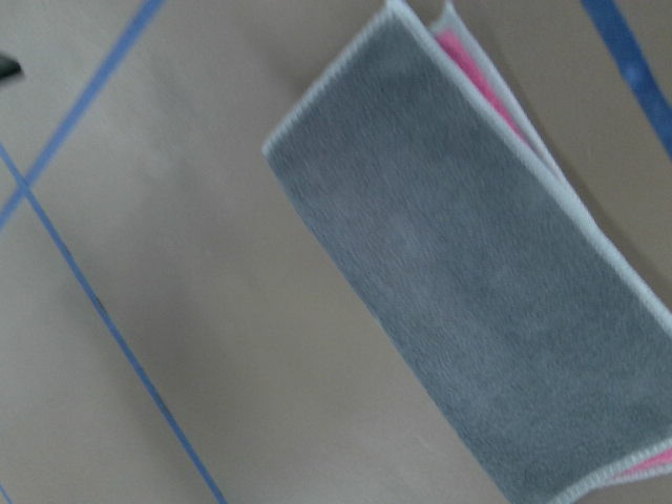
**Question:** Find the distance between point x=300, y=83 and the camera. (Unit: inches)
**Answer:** Along the camera's viewing axis, point x=300, y=83 is 9.5 inches out.

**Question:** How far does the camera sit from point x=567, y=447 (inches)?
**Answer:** Looking through the camera, point x=567, y=447 is about 9.5 inches away.

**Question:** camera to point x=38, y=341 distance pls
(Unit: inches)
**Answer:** Seen from the camera, point x=38, y=341 lies at a depth of 16.8 inches.

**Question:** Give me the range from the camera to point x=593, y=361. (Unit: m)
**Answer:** From the lens, point x=593, y=361 is about 0.221 meters away.

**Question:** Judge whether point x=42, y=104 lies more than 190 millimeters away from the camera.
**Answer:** Yes.

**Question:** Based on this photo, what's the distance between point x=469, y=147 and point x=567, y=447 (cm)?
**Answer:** Point x=567, y=447 lies at a distance from point x=469, y=147 of about 15.6 centimeters.

